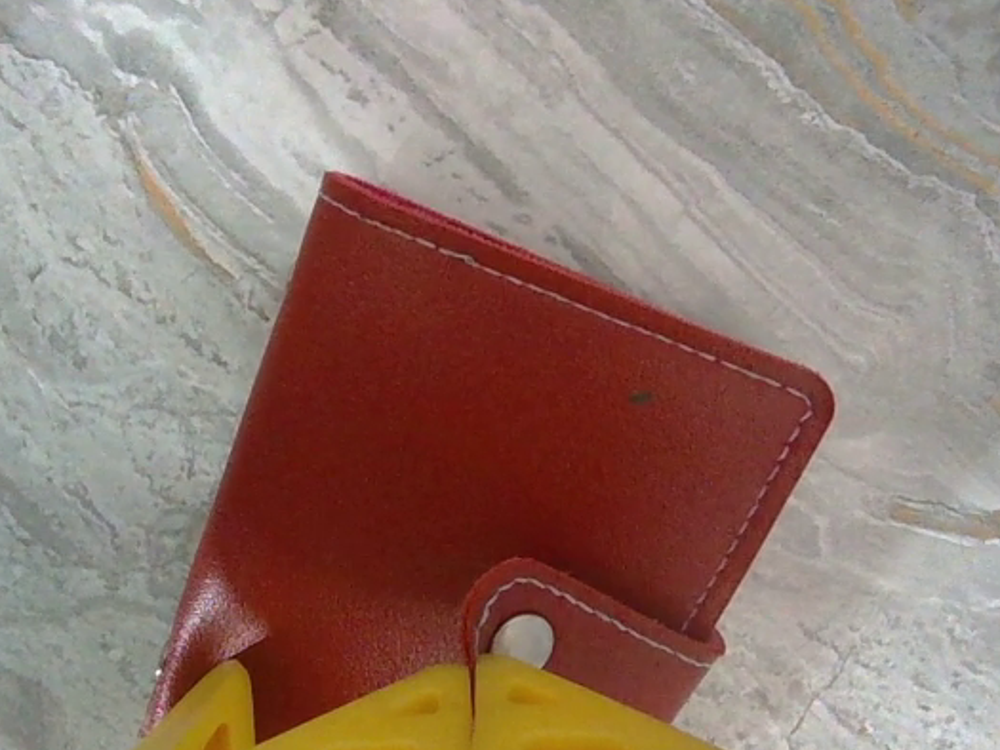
Question: Do the fingers need to come up or go down in the wrist cam's view to aim at the red card holder located at x=479, y=436?
Answer: In the picture, up.

Question: How far to go forward till I'm level with the red card holder located at x=479, y=436?
Answer: 2.4 cm in the pointing direction.

